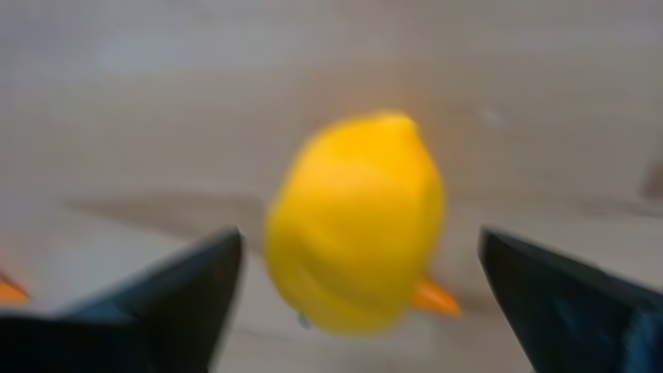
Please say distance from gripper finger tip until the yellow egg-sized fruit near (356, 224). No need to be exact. 0.03 meters
